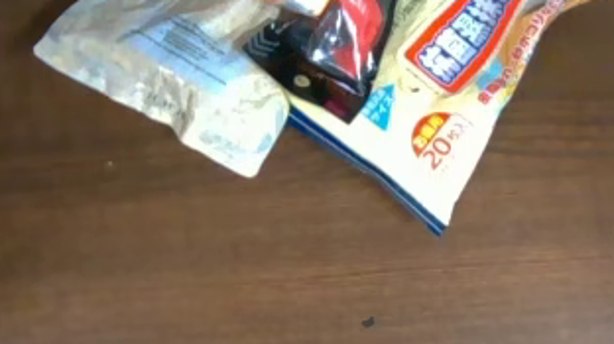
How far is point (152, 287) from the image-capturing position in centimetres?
39.9

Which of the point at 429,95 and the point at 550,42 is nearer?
the point at 429,95

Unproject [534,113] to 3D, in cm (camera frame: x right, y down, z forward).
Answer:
(15.3, -4.0, 42.0)

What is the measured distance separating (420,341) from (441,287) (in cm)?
3.6

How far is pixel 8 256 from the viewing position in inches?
15.89

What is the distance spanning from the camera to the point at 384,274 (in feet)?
1.311

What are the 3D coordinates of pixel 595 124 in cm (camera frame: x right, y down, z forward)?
(19.5, -3.2, 41.8)

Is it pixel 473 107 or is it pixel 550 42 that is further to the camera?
pixel 550 42

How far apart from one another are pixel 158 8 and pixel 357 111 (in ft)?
0.434

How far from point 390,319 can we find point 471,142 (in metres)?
0.122

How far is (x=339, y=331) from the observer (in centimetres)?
39.3

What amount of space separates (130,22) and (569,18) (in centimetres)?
28.9

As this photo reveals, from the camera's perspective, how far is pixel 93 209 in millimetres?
409

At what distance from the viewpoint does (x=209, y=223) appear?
407 mm

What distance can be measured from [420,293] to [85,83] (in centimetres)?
24.4

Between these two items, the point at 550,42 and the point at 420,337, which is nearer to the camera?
the point at 420,337

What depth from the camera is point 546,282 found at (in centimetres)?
39.8

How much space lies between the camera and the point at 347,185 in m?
0.411

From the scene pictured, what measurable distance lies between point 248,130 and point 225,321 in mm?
119

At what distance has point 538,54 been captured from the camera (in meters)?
0.427

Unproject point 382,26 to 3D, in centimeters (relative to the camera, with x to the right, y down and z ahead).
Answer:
(4.8, -9.0, 39.7)
